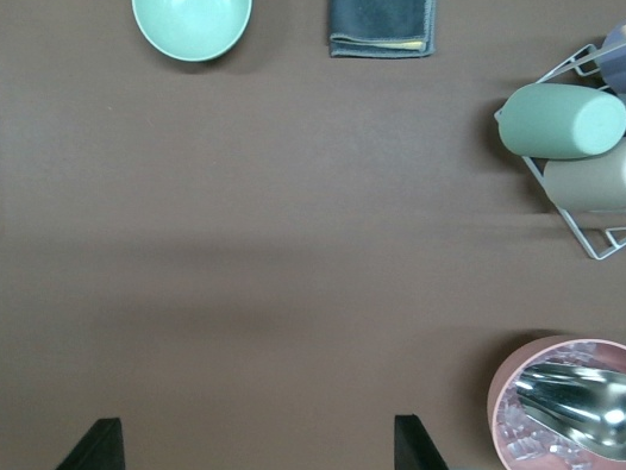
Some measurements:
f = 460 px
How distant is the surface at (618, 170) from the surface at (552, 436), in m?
About 0.340 m.
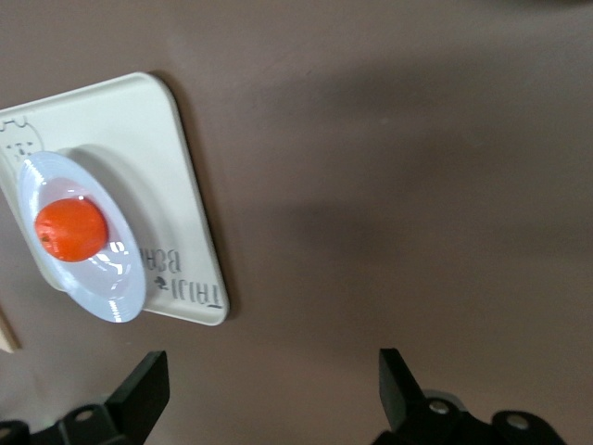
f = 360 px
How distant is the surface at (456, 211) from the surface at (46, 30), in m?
About 0.429 m.
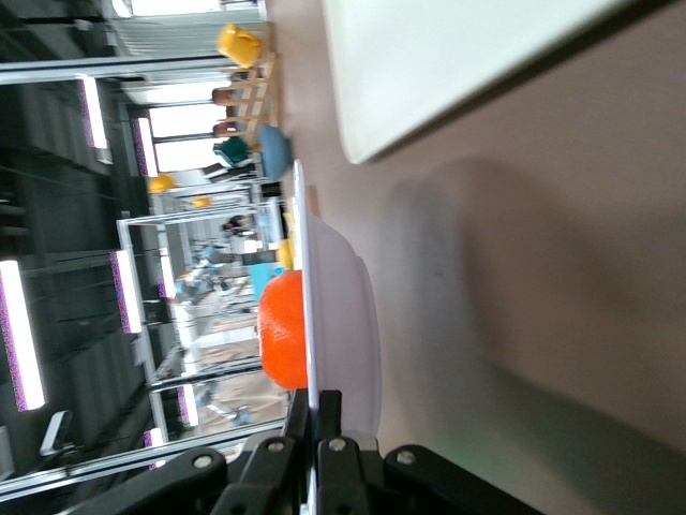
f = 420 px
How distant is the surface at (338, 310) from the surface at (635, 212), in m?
About 0.107 m.
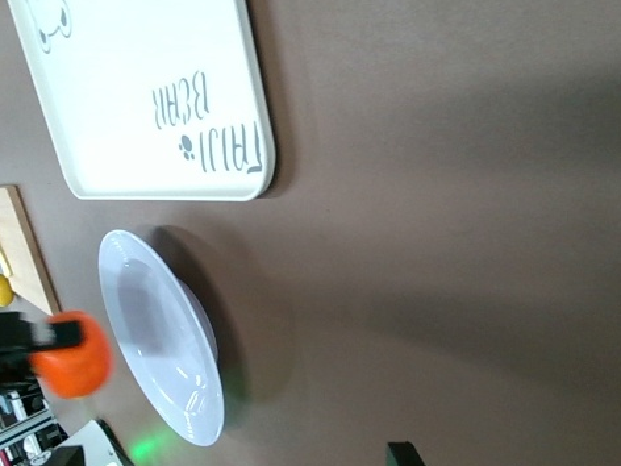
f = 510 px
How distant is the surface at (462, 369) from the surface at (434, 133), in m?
About 0.116 m.
